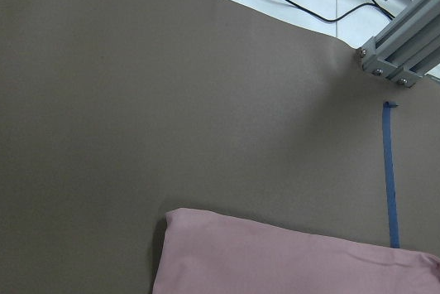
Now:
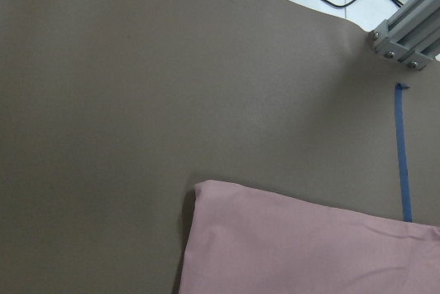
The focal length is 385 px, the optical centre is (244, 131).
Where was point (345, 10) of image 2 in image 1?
[336, 24]
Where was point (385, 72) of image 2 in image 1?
[372, 90]
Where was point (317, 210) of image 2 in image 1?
[297, 237]
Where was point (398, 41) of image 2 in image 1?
[385, 59]
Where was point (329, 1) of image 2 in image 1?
[320, 15]
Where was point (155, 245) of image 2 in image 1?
[122, 278]
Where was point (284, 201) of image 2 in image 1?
[262, 228]
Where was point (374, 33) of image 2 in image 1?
[361, 50]
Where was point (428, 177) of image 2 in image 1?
[417, 200]
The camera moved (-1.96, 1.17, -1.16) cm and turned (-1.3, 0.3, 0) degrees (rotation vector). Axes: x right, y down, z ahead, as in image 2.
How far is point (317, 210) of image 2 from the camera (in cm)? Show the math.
Same point in image 1: (297, 237)
Lens distortion: small
Without the rotation = (297, 237) rotated by (1.3, -0.3, 0) degrees = (295, 228)
Shift in x = 295 - 317 = -22 px
Pixels from centre = 295 - 244 = 51 px
Depth = (focal length * move right - pixels from centre * move ahead) / shift = (385 * (-1.96) - 51 * (-1.16)) / (-22) = (-754.6 - (-59.16)) / (-22) = -695.44 / (-22) = 31.6 cm
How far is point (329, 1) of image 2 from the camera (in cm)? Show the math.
Same point in image 1: (320, 15)
Lens distortion: small
Without the rotation = (320, 15) rotated by (1.3, -0.3, 0) degrees = (318, 6)
Shift in x = 318 - 329 = -11 px
Pixels from centre = 318 - 244 = 74 px
Depth = (focal length * move right - pixels from centre * move ahead) / shift = (385 * (-1.96) - 74 * (-1.16)) / (-11) = (-754.6 - (-85.84)) / (-11) = -668.76 / (-11) = 60.8 cm
